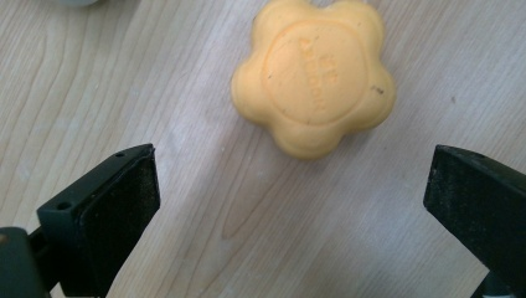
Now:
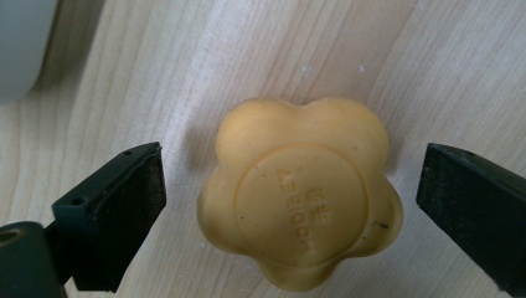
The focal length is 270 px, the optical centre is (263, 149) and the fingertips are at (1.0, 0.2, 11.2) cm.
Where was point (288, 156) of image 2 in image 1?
[308, 28]
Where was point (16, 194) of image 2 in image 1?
[69, 95]
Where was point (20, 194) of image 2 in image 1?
[72, 95]
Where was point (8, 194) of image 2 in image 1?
[62, 94]
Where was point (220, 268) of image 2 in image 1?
[235, 173]
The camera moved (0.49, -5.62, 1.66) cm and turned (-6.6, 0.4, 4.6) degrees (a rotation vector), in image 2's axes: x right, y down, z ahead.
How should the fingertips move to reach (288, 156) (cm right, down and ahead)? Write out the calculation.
Same point in image 1: (308, 28)
Lens distortion: small
Without the rotation = (308, 28) rotated by (6.6, -0.4, -4.6) degrees = (297, -15)
Parallax in y = -15 - 156 = -171 px
Pixels from centre = -15 - 149 = -164 px
Depth = (focal length × move down - pixels from centre × move ahead) / parallax = (270 × (-5.62) - (-164) × 1.66) / (-171) = (-1517.4 - (-272.24)) / (-171) = -1245.16 / (-171) = 7.3 cm
Right of the camera = (x - centre x) × depth / focal length = (288 - 263) × 7.3 / 270 = 0.7 cm
Down from the camera = (y - centre y) × depth / focal length = (156 - 149) × 7.3 / 270 = 0.2 cm
Offset = (right, down, depth) - fingertips = (0.7, 0.2, 7.3) - (1.0, 0.2, 11.2) = (-0.3, 0.0, -3.9) cm
If I closed now, would that point be between the fingertips? maybe
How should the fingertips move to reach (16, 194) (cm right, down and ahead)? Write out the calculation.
Same point in image 1: (69, 95)
Lens distortion: small
Without the rotation = (69, 95) rotated by (6.6, -0.4, -4.6) degrees = (56, 78)
Parallax in y = 78 - 194 = -116 px
Pixels from centre = 78 - 149 = -71 px
Depth = (focal length × move down - pixels from centre × move ahead) / parallax = (270 × (-5.62) - (-71) × 1.66) / (-116) = (-1517.4 - (-117.86)) / (-116) = -1399.54 / (-116) = 12.1 cm
Right of the camera = (x - centre x) × depth / focal length = (16 - 263) × 12.1 / 270 = -11.1 cm
Down from the camera = (y - centre y) × depth / focal length = (194 - 149) × 12.1 / 270 = 2.0 cm
Offset = (right, down, depth) - fingertips = (-11.1, 2.0, 12.1) - (1.0, 0.2, 11.2) = (-12.1, 1.8, 0.9) cm
If I closed now, would that point be between the fingertips? no
